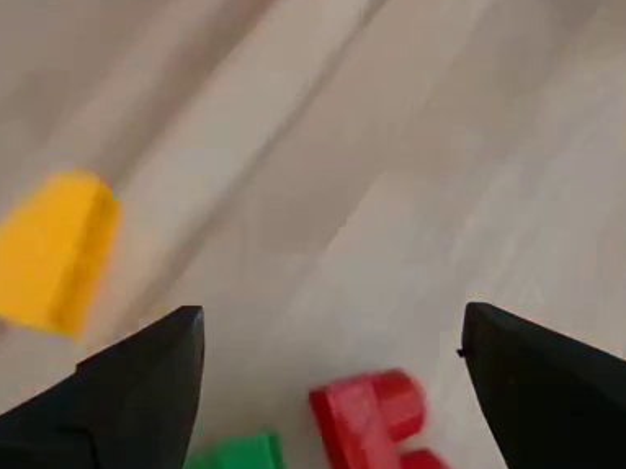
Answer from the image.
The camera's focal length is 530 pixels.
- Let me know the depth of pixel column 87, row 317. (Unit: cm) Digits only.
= 22.4
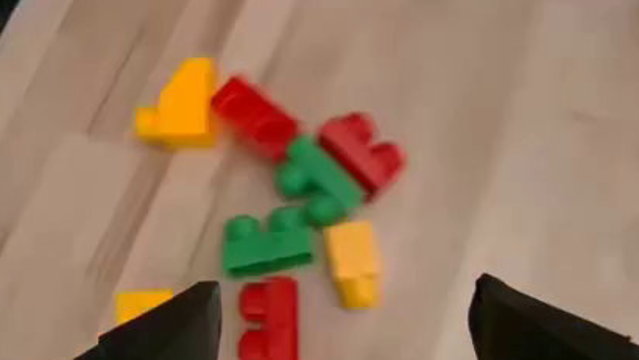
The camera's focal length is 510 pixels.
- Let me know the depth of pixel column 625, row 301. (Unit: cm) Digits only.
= 36.6
